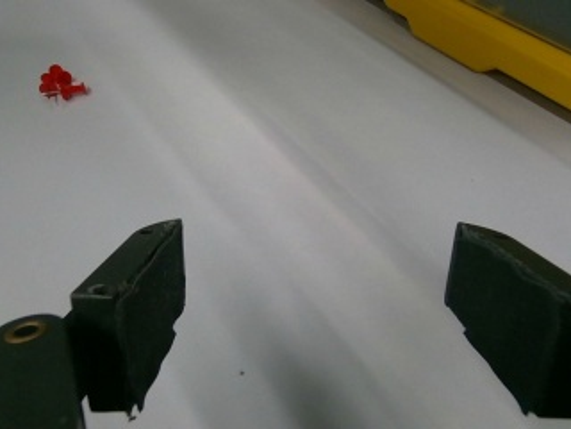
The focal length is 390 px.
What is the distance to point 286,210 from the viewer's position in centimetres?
17.5

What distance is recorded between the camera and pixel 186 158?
194mm

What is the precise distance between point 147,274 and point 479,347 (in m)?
0.074

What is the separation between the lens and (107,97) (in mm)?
222

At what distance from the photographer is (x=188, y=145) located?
19.9cm

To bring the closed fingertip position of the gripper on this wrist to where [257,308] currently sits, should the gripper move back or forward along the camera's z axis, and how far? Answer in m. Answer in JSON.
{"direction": "forward", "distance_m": 0.037}

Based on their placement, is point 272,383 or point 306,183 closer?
point 272,383

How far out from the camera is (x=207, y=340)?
143 millimetres

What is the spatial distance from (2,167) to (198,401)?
0.157m

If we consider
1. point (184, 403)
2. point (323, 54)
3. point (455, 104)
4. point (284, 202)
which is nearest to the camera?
point (184, 403)

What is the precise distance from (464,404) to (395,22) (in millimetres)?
228

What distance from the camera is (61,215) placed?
0.580 ft

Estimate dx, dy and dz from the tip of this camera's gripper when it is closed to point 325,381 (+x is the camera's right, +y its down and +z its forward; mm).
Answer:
(7, 51, 22)

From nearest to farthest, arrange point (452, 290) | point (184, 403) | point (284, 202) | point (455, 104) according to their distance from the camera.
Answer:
1. point (452, 290)
2. point (184, 403)
3. point (284, 202)
4. point (455, 104)

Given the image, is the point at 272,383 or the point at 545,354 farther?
the point at 272,383

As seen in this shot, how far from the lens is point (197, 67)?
235 millimetres

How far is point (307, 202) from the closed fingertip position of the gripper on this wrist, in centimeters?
6.5

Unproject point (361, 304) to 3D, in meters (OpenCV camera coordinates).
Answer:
(0.029, 0.035, 0.150)

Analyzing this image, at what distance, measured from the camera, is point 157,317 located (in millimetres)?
76

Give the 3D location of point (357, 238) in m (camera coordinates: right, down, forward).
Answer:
(0.031, 0.010, 0.166)

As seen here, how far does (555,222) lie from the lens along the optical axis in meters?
0.168

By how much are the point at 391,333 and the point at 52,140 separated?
0.193 meters

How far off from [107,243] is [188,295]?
0.150 ft

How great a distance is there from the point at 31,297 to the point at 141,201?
2.34 inches

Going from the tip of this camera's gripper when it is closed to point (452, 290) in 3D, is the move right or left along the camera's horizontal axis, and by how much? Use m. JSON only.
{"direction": "right", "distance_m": 0.035}

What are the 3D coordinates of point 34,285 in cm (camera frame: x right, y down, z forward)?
(-10.4, 2.9, 15.7)

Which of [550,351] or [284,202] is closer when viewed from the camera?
[550,351]
